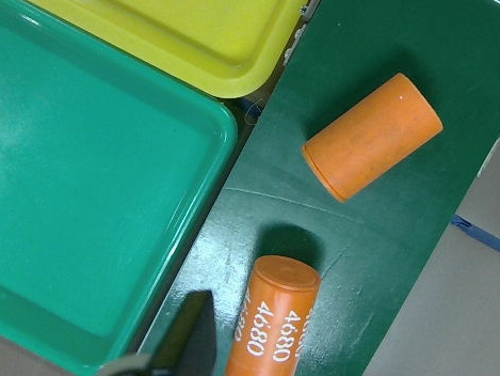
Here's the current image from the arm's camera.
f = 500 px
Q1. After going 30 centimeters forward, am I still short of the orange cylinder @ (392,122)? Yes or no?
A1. No.

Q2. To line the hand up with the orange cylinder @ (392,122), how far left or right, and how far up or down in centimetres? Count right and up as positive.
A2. (+3.0, +3.9)

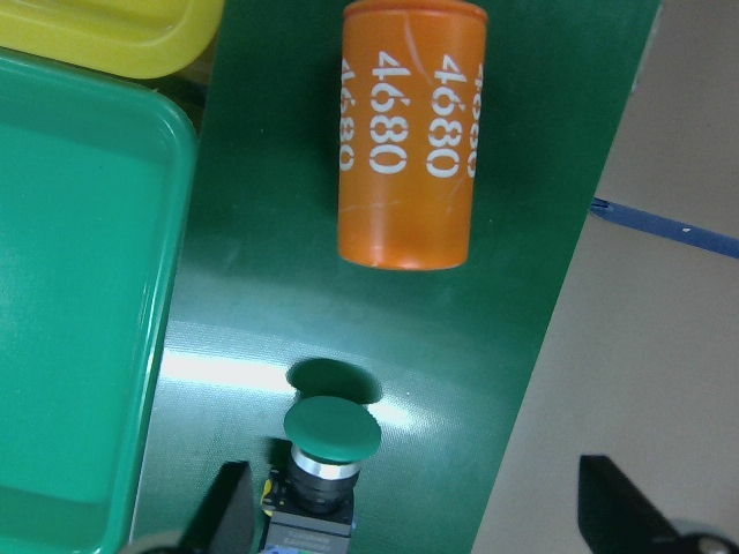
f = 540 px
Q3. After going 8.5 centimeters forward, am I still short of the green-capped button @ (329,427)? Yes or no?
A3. No.

